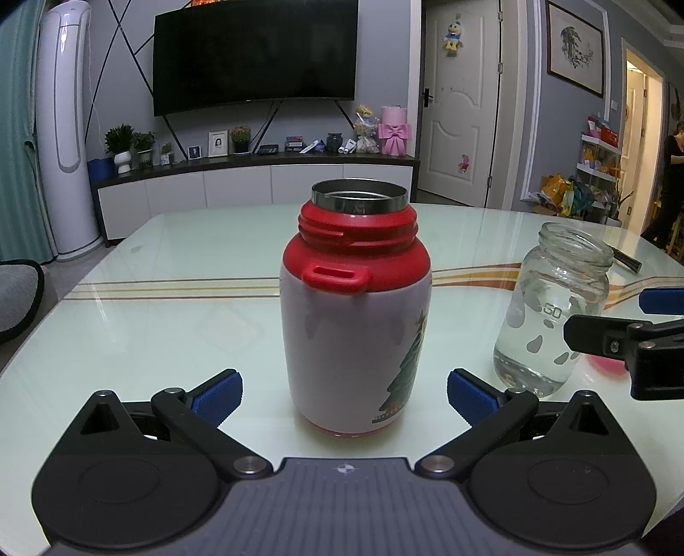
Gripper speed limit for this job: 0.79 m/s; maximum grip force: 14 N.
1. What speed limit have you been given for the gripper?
My gripper speed limit is 0.79 m/s.
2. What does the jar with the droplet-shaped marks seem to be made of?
Clear glass
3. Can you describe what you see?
A red and white insulated bottle without a lid stands between my gripper fingers on a glossy pale table, with a clear jar to its right and a living room with a television behind.
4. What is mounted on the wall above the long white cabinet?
A large black television is on the wall above the cabinet.
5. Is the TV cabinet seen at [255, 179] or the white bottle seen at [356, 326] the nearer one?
The white bottle.
